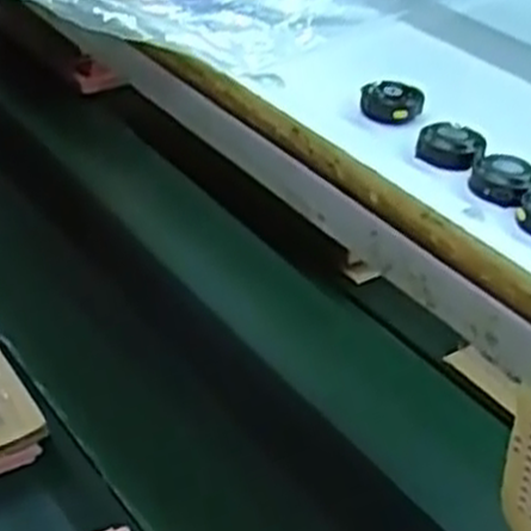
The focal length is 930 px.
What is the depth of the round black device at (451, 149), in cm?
44.0
